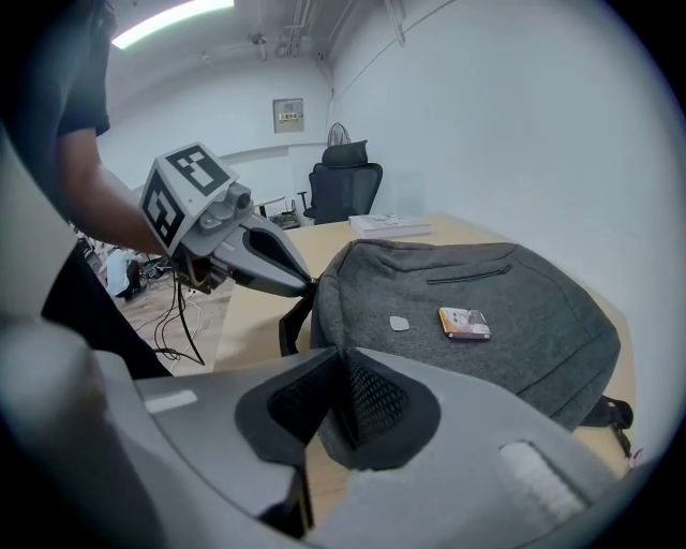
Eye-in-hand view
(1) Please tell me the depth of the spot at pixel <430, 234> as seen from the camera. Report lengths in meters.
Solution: 0.524 meters
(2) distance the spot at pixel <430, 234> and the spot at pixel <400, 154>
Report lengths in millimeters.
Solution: 887 millimeters
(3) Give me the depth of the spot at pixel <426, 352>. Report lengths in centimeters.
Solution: 14.2 centimeters
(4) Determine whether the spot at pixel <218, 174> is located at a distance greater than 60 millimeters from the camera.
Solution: yep
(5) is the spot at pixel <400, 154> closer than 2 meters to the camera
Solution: yep
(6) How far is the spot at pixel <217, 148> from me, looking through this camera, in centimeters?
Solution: 165.0 centimeters
